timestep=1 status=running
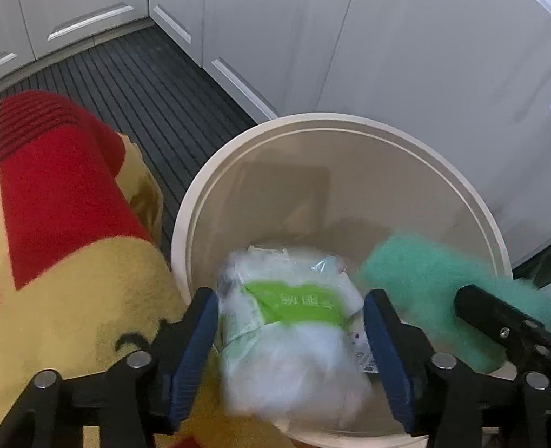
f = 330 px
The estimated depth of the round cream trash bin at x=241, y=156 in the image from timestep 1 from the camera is 25.7 centimetres.
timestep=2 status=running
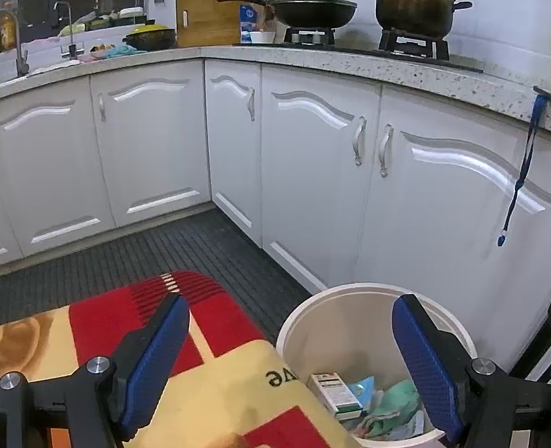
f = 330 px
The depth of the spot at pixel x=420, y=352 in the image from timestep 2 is 9.1 centimetres.
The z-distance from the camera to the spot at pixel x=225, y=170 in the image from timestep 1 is 24.7 centimetres.
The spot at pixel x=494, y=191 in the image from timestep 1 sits 37.9 centimetres from the camera.
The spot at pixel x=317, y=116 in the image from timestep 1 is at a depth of 27.8 centimetres.
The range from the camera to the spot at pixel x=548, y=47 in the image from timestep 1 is 22.3 centimetres.
